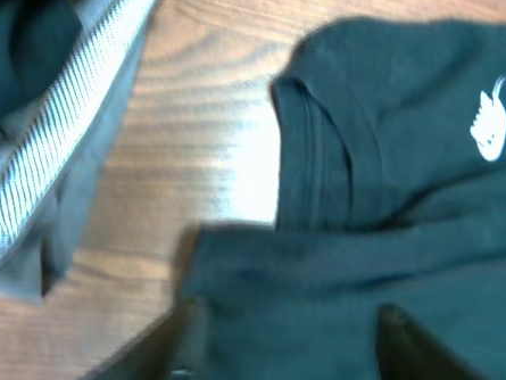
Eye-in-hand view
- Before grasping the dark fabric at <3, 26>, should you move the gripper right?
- No
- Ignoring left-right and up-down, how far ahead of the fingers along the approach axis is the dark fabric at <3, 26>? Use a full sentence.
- The approach-axis offset between the TCP and the dark fabric at <3, 26> is 3.3 cm.
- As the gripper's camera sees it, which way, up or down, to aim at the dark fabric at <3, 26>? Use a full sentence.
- Going by the hand-eye camera, the hand must shift toward the dark fabric at <3, 26> up.
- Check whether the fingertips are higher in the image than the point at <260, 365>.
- Yes.
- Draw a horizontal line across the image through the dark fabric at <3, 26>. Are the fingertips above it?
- No.
